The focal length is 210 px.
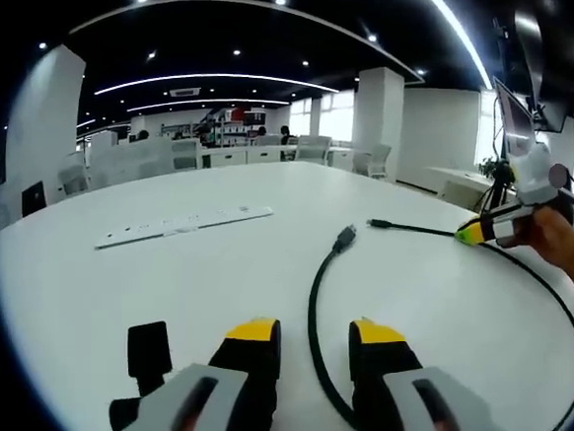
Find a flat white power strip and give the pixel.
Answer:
(182, 226)

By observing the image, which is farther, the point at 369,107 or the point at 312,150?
the point at 369,107

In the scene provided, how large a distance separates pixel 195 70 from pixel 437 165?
237.90 inches

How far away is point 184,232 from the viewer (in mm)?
266

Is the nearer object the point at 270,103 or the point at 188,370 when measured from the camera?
the point at 188,370

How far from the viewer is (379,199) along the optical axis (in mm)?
428

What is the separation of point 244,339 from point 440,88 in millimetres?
5652

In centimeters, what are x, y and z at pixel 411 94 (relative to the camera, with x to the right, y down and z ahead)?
(306.7, -315.8, 392.9)

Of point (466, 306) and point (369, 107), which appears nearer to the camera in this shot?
point (466, 306)

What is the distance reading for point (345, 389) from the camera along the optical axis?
8.1cm

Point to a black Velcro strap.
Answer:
(146, 351)

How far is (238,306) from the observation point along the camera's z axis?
14.7 centimetres

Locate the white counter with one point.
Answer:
[128,284]

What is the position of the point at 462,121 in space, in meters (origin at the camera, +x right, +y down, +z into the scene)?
(3.710, -2.112, 2.959)

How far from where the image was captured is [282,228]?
0.923ft

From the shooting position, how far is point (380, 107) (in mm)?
3409

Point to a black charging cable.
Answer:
[313,304]

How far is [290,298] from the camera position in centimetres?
15.7

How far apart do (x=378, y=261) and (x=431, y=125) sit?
524.3 centimetres

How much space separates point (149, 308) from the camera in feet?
0.434

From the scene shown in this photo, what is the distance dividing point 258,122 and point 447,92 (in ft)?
15.657
